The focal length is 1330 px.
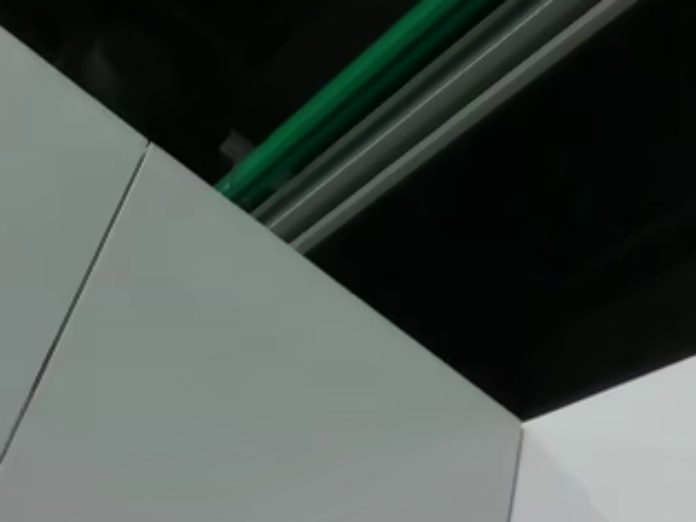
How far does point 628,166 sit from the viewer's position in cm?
274.1

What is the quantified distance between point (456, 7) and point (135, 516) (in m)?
1.555

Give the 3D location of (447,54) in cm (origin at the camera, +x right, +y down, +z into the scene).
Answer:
(16.6, -34.8, 227.1)

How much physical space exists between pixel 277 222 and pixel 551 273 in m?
0.727

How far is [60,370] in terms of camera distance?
84.2 cm

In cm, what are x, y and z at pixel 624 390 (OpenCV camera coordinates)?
(21.5, 10.1, 106.9)

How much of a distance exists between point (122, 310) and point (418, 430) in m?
0.269

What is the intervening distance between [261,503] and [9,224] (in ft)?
0.828

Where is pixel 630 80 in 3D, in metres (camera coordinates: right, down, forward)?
(0.534, -0.342, 2.597)

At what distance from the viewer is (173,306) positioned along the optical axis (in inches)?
36.54

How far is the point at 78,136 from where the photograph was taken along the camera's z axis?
0.935 meters

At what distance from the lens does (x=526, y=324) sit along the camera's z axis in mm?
3103

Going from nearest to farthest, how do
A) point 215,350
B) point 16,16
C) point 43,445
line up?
point 43,445 → point 215,350 → point 16,16

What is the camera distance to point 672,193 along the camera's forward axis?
108.86 inches

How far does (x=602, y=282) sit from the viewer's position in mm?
2967

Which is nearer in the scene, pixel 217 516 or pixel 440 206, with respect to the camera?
pixel 217 516

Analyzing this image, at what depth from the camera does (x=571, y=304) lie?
3.032m

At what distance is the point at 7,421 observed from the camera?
0.802m

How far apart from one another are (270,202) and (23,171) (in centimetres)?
171.7

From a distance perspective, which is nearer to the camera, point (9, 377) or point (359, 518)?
point (9, 377)

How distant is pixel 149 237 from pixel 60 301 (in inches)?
3.90

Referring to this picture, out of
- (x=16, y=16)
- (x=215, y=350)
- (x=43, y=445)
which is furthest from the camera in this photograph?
(x=16, y=16)
